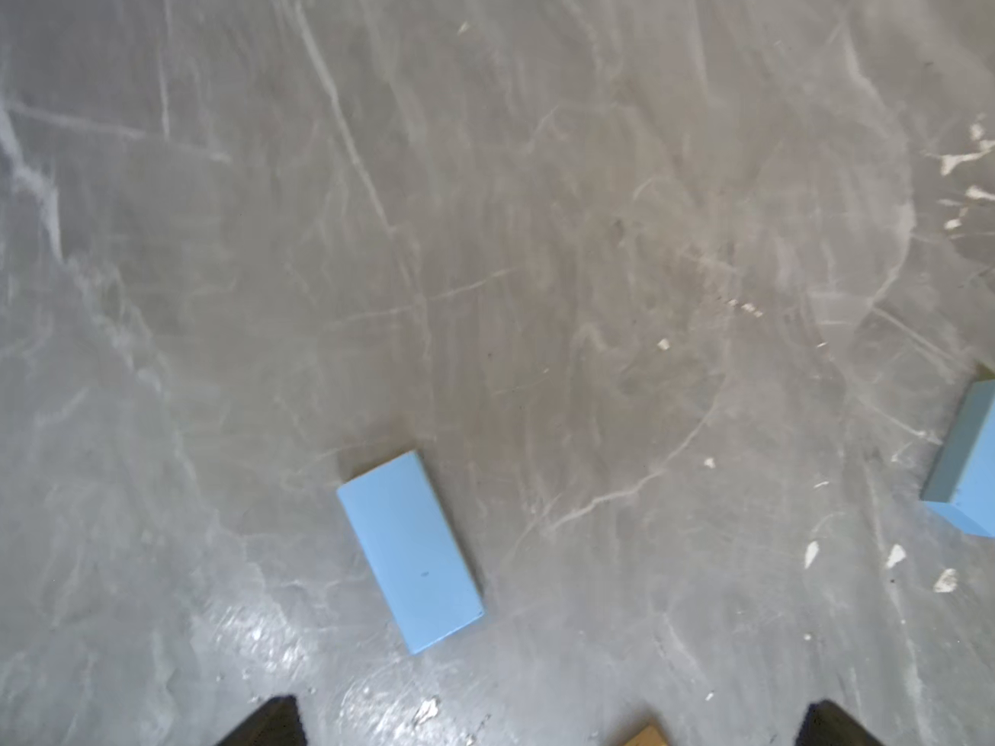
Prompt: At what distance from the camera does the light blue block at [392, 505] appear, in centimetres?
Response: 17.6 cm

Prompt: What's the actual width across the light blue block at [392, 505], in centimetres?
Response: 2.9 cm

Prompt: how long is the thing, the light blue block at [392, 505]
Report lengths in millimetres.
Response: 60 mm

